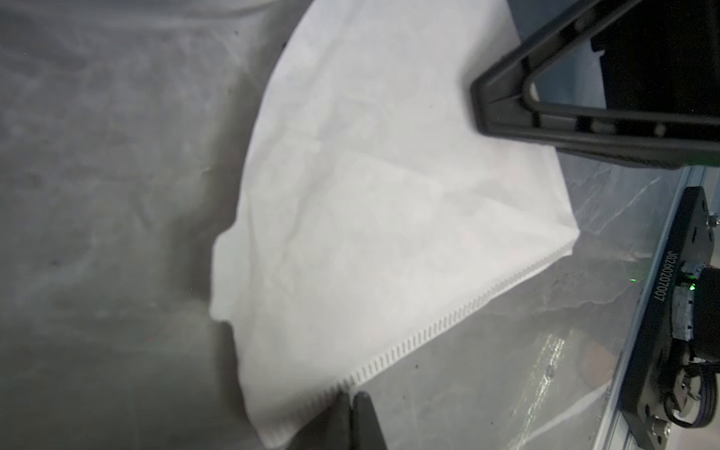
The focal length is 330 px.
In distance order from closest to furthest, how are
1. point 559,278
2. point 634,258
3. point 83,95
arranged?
point 83,95 < point 559,278 < point 634,258

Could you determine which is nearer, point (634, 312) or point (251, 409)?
point (251, 409)

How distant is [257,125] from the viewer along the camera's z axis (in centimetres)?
8.1

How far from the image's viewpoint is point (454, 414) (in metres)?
0.127

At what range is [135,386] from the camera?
0.232 feet

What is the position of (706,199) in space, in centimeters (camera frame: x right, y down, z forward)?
(32.8, -2.3, 32.2)

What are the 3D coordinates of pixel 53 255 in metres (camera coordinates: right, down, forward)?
(-0.059, 0.005, 0.063)

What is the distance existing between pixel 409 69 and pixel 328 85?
0.090ft

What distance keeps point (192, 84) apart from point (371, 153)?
1.83 inches

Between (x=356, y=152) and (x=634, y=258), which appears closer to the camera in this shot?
(x=356, y=152)

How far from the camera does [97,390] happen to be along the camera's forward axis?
67 mm

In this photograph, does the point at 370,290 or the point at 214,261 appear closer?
the point at 214,261

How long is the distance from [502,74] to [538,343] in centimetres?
12.1

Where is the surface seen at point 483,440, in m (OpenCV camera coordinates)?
(0.050, 0.082, 0.138)

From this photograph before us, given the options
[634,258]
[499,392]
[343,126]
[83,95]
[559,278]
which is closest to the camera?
[83,95]

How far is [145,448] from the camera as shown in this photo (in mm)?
72

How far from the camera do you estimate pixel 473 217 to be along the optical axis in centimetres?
11.6

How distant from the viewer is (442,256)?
11.2 cm

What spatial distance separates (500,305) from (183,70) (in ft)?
0.443

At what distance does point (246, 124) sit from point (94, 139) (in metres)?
0.031

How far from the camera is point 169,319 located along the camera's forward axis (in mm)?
74

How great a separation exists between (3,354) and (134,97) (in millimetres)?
51

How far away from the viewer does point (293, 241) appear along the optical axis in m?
0.086
